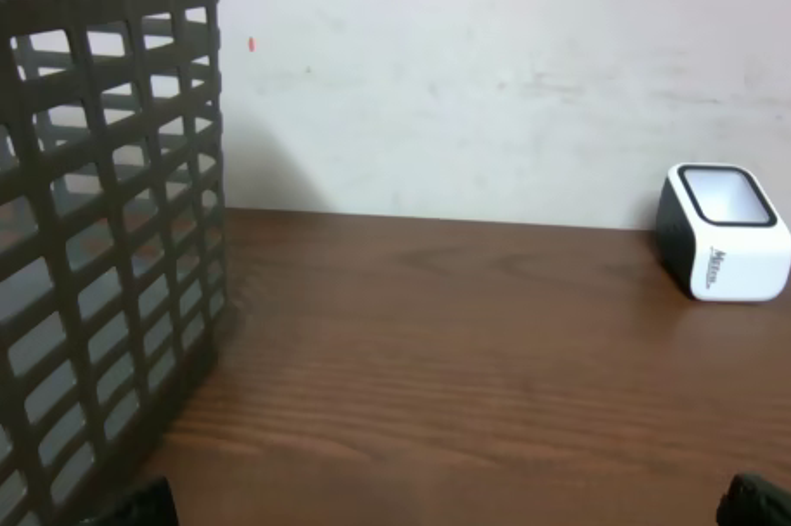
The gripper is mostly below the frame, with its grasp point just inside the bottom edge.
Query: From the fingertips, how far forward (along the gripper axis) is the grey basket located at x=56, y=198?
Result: 136 millimeters
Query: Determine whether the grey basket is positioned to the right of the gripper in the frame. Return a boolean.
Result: false
